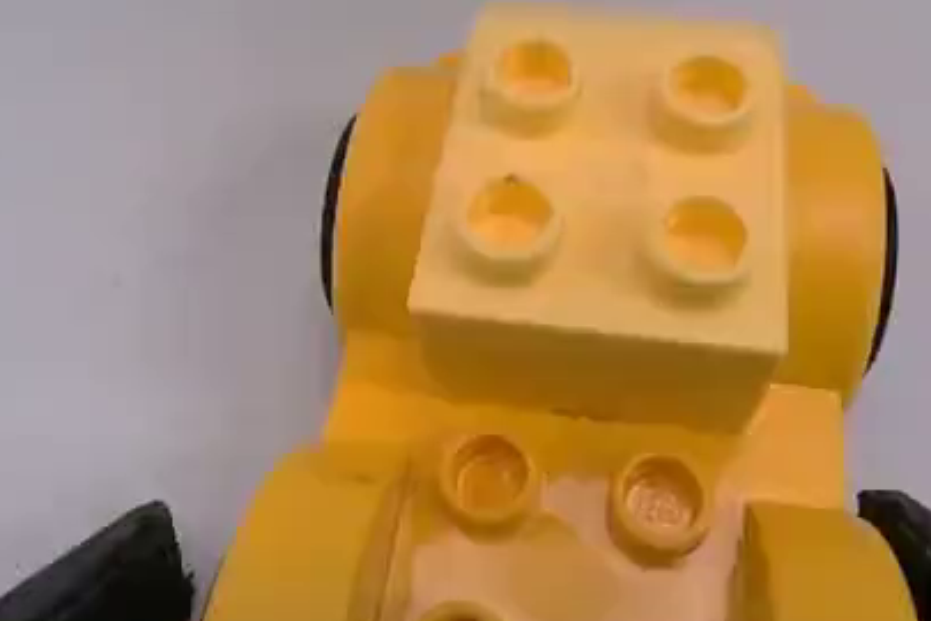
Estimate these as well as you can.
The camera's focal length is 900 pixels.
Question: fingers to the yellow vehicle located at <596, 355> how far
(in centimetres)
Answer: Distance is 3.0cm.

